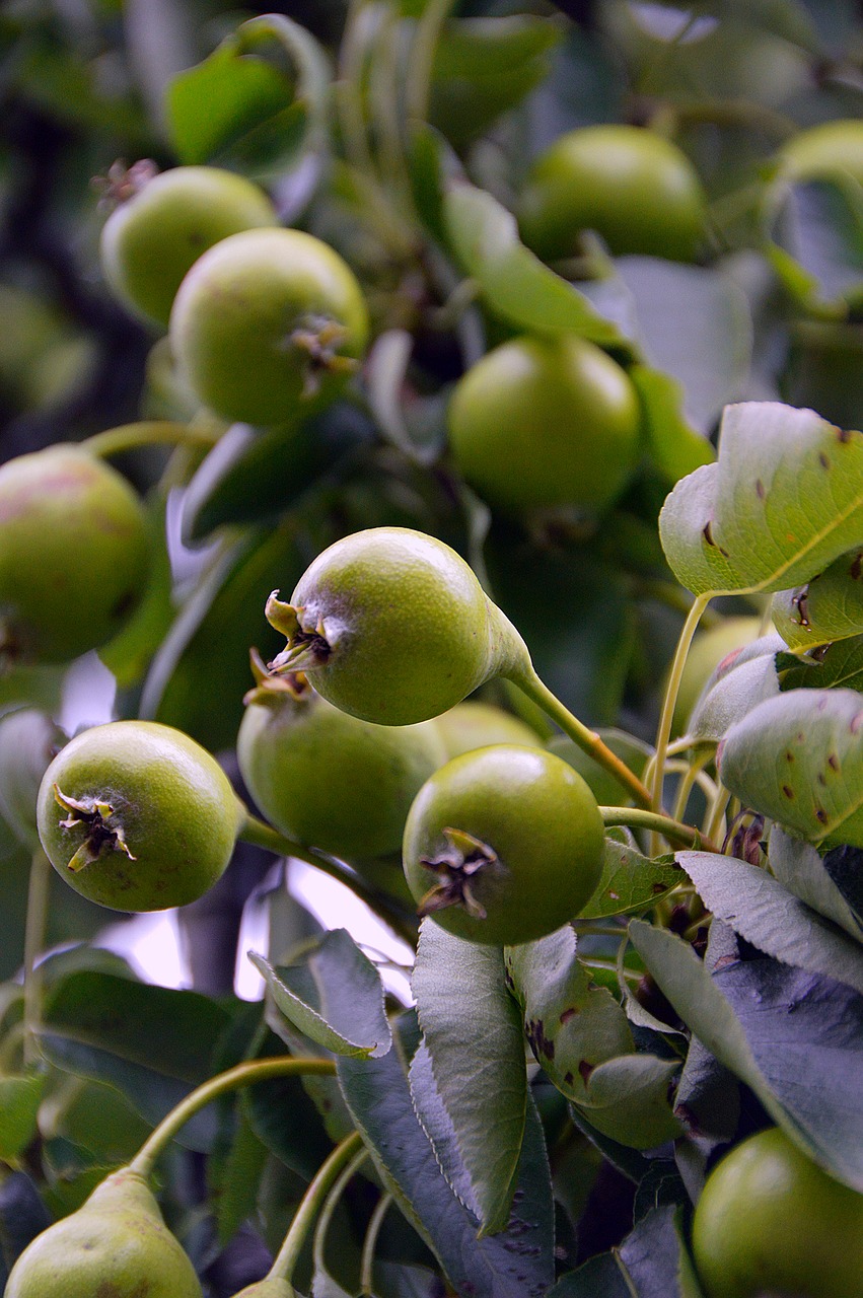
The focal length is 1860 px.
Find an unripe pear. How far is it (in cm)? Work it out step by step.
Pixel: (393, 629)
Endpoints: (266, 607), (525, 649)
Apparent size = sqrt((525 - 266)^2 + (649 - 607)^2) = 262 px
Real size: about 4.1 cm
Depth = focal length * real size / apparent size = 1860 * 4.1 / 262 = 29.1 cm
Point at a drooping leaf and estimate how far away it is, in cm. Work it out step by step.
Pixel: (478, 1070)
Endpoints: (439, 925), (504, 1225)
Apparent size = sqrt((504 - 439)^2 + (1225 - 925)^2) = 307 px
Real size: about 5.1 cm
Depth = focal length * real size / apparent size = 1860 * 5.1 / 307 = 30.9 cm
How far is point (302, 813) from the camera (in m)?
0.38
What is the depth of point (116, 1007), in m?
0.41
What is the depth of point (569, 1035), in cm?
30.8
